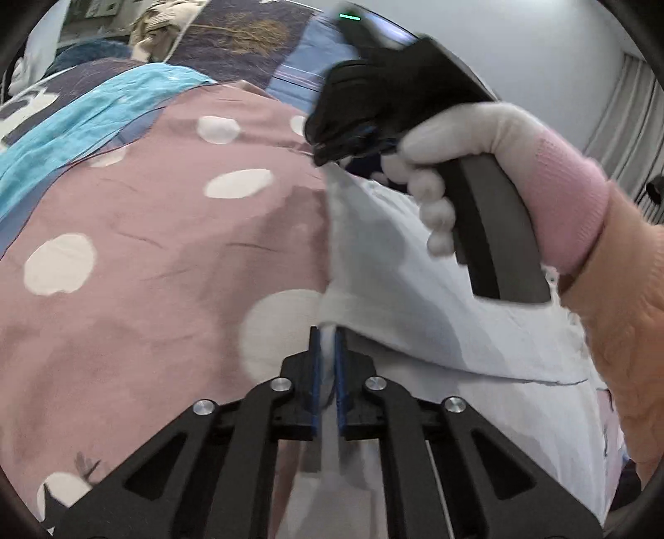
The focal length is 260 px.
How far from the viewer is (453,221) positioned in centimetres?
11.8

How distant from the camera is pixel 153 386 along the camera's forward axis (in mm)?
91

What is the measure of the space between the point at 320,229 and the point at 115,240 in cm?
16.8

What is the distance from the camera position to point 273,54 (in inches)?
25.60

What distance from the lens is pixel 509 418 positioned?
12.2 centimetres

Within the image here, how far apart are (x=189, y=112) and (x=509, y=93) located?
1346 mm

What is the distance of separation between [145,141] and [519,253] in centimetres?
39.8

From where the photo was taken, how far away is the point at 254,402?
0.066 meters

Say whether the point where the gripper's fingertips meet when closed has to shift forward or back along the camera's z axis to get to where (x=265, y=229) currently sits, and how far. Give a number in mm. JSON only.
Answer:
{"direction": "forward", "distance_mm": 62}

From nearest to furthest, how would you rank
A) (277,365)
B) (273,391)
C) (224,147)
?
(273,391) < (277,365) < (224,147)

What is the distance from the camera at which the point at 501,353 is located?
0.529 ft

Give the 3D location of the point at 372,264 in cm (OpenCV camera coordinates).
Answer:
(2.7, -0.3, 15.9)

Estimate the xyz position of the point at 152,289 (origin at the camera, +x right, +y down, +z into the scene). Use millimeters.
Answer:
(-107, 12, 127)

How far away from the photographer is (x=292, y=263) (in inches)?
6.89

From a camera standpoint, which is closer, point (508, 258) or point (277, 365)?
point (508, 258)

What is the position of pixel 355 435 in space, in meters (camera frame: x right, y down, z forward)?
(0.008, 0.050, 0.064)

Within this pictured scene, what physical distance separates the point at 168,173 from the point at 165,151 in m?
0.058

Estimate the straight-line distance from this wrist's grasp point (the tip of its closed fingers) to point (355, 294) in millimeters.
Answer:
27

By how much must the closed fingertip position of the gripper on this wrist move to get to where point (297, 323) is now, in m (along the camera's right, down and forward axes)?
(-0.018, -0.004, 0.012)

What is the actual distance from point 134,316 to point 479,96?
21.4 centimetres

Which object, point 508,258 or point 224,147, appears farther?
point 224,147

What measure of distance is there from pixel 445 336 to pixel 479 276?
6.0 cm

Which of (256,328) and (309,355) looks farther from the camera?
(256,328)

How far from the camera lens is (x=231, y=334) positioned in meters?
0.125

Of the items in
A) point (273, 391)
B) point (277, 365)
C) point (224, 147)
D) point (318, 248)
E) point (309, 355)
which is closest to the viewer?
point (273, 391)

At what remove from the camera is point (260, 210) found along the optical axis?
0.681 feet

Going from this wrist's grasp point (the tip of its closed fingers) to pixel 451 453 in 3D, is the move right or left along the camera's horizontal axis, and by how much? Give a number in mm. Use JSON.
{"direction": "right", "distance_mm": 33}
